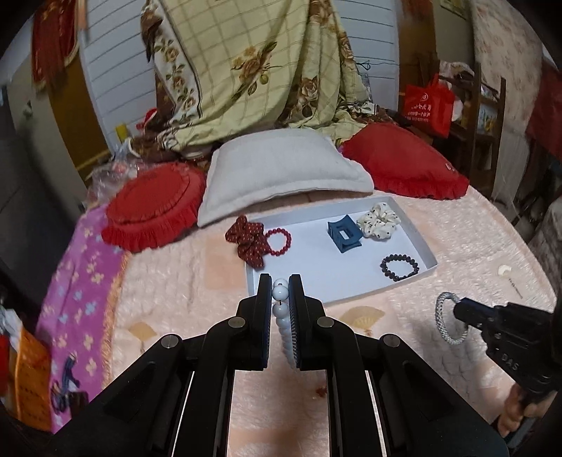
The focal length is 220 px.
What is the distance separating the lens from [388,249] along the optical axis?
388 mm

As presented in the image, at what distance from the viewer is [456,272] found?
1.037 ft

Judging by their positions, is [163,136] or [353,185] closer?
[353,185]

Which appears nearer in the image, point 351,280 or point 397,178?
point 351,280

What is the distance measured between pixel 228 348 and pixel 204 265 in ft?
1.233

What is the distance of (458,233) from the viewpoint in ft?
1.257

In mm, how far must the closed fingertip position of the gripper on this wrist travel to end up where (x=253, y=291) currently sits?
242

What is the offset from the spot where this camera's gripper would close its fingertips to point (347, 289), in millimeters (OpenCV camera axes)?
(118, 65, 212)

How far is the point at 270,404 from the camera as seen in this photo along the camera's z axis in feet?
0.745

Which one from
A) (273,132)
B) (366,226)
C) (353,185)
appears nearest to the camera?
(366,226)

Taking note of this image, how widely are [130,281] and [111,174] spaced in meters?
0.626

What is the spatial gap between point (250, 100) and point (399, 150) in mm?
629

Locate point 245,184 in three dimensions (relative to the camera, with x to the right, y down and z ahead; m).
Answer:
(-0.074, -0.105, 0.481)

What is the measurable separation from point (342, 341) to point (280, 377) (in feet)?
0.846

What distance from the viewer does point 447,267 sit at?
0.329 meters

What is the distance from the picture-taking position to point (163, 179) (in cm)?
53.4

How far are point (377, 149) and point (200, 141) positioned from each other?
2.116ft

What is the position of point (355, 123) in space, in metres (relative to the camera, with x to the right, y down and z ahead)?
(0.379, -0.526, 0.925)

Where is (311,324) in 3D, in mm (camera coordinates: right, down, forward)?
(13, 37, 79)

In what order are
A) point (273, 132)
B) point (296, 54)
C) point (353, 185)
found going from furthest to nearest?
point (296, 54), point (273, 132), point (353, 185)

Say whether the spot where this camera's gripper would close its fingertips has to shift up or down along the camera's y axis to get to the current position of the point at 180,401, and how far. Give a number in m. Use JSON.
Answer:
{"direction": "down", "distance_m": 0.021}

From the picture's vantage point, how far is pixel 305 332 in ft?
0.247

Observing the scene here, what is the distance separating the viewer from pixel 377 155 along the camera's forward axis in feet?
1.792

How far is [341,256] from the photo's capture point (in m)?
0.392

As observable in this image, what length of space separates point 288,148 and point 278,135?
0.268 feet

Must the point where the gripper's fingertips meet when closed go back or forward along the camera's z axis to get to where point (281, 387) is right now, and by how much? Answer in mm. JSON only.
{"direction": "forward", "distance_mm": 114}
